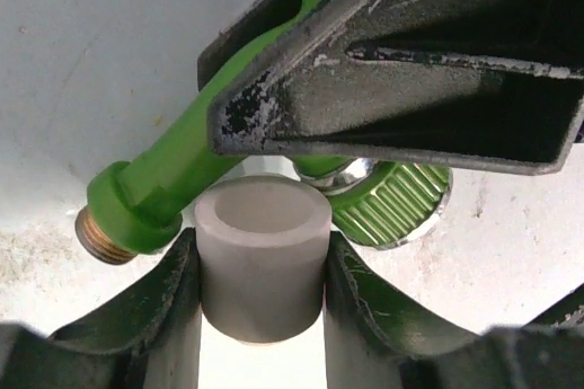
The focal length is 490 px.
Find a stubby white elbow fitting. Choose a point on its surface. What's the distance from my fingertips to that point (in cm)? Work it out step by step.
Where the fingertips would meet: pixel (267, 239), depth ≈ 14.9 cm
Stubby white elbow fitting: pixel (263, 214), depth ≈ 12.4 cm
Ahead = object depth − fingertip depth = 12.4 − 14.9 = -2.5 cm
Right of the fingertips ≈ -0.1 cm
Down from the fingertips ≈ -0.9 cm
Distance = √(ahead² + right² + down²) = √((-2.5)² + (-0.1)² + (-0.9)²) = 2.7 cm
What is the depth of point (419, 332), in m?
0.07
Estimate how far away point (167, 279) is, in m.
0.10
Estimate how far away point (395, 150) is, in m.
0.11
